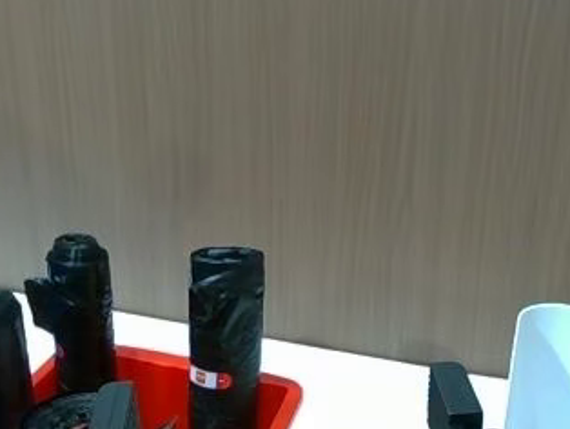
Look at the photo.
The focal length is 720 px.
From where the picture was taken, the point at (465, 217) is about 22.5 in away.
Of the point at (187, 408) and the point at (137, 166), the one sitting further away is the point at (137, 166).
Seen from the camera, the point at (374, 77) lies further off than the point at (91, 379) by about 3.3 in.
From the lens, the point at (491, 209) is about 22.2 in away.
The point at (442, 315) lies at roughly 24.0 in from the camera.
